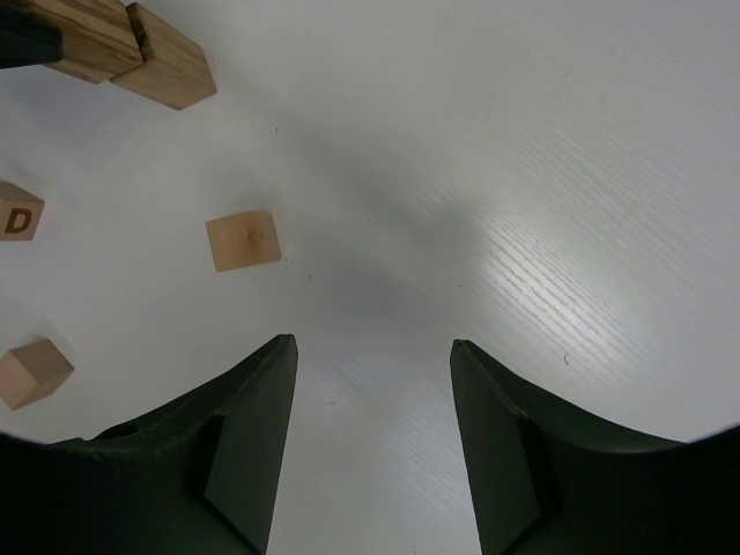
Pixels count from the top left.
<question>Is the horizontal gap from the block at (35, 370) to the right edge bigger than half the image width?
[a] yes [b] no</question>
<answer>a</answer>
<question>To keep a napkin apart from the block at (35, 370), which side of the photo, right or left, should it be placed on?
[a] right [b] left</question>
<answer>a</answer>
